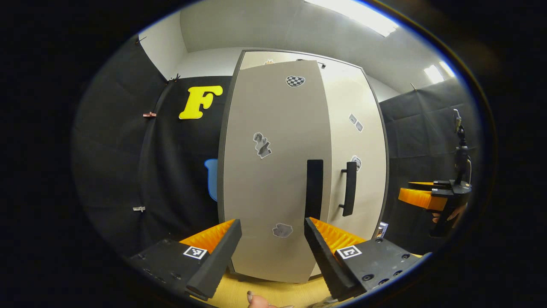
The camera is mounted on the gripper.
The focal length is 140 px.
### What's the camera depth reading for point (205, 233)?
96 mm

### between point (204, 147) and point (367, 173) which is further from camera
point (204, 147)

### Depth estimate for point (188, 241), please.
76 mm

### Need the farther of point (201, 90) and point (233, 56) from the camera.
point (233, 56)

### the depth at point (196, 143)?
735 mm

